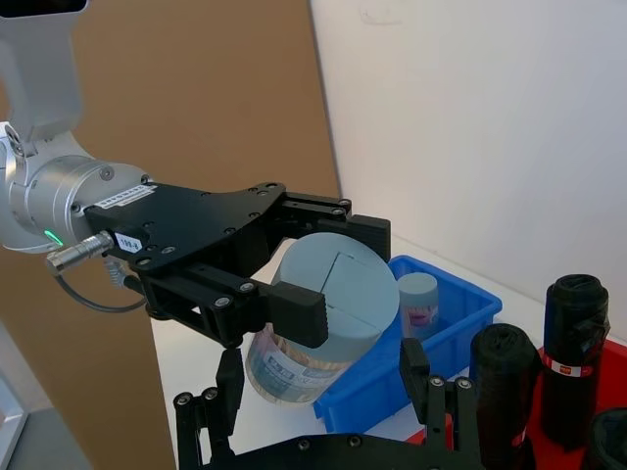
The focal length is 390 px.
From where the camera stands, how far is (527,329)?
494 mm

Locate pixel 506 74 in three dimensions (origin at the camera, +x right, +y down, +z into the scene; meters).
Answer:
(0.233, -0.193, 0.458)

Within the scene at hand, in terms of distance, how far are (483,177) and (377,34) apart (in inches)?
11.58

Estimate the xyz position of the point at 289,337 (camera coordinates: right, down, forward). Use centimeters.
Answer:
(-0.8, 3.5, 13.2)

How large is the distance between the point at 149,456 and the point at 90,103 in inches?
31.66

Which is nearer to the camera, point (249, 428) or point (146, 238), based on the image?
point (146, 238)

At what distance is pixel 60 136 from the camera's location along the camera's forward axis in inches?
8.95

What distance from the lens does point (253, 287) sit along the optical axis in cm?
13.3

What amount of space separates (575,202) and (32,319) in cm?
89.0

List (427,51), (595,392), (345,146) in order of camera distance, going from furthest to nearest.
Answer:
(345,146) → (427,51) → (595,392)

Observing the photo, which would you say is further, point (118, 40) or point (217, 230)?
point (118, 40)

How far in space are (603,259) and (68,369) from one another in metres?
0.92

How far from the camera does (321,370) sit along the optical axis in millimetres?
151

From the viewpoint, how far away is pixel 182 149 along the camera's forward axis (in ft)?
2.48

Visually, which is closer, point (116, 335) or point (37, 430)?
point (116, 335)

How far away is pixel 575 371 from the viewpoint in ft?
0.99

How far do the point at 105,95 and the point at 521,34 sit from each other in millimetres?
649

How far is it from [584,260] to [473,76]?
0.872ft

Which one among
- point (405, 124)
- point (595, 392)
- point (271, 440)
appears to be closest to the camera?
point (595, 392)

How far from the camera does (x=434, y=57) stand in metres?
0.54

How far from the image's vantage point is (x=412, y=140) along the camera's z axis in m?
0.64

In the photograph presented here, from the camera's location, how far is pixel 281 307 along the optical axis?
5.02 inches

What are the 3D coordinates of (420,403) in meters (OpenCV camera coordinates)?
(0.039, 0.060, 0.136)
